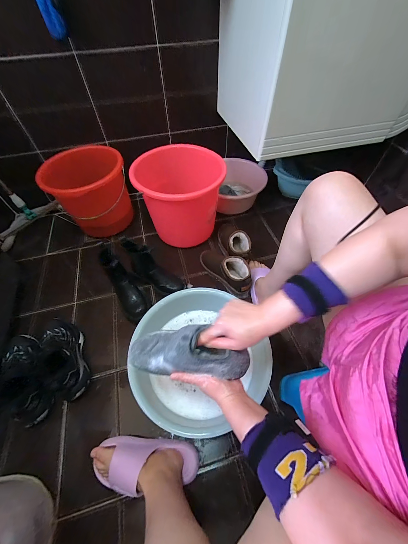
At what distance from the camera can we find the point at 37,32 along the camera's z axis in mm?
880

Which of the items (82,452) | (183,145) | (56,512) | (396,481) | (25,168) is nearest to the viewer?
(396,481)

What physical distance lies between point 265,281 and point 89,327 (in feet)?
2.36

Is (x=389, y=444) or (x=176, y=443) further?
(x=176, y=443)

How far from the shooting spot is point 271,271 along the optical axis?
75.9cm

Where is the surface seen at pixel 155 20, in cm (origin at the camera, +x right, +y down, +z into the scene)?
(-20.7, -107.7, 92.6)

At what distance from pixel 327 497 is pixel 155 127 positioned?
1529 millimetres

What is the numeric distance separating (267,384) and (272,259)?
1.724 feet

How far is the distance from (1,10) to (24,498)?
159.0 centimetres

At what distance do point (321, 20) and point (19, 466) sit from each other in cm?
143.5

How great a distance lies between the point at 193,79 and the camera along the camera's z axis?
99.3 centimetres

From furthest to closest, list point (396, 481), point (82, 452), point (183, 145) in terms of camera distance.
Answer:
1. point (183, 145)
2. point (82, 452)
3. point (396, 481)

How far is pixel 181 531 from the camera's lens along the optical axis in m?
0.33

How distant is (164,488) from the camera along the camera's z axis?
0.43 metres

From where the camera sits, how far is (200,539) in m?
0.33

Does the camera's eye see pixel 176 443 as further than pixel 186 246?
No

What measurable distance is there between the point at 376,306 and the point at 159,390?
1.869ft

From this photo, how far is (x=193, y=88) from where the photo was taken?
1.04 meters

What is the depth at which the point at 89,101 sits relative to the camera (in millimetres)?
982

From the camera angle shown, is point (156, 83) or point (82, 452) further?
point (156, 83)

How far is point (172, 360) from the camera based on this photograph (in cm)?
39.0

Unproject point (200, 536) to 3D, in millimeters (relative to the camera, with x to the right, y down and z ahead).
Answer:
(-5, 406, 332)

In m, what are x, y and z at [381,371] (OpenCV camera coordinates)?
(0.247, 0.138, 0.301)
